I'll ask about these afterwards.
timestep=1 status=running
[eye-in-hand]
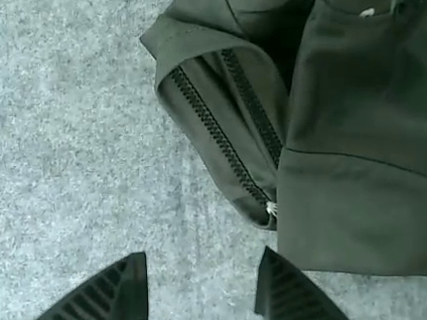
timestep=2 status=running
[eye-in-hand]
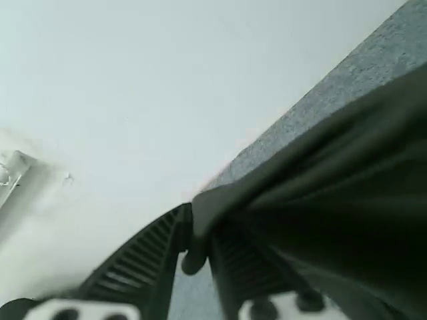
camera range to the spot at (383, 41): 38.0 cm
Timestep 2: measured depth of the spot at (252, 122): 46.5 cm
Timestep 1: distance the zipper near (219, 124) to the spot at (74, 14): 8.7 cm
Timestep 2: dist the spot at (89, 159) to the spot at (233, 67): 27.6 cm
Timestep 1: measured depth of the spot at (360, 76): 19.3 cm
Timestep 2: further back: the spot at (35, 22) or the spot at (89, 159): the spot at (89, 159)
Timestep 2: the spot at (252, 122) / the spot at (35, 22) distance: 32.2 cm
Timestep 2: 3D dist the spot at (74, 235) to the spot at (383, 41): 59.2 cm
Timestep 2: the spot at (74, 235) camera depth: 57.5 cm
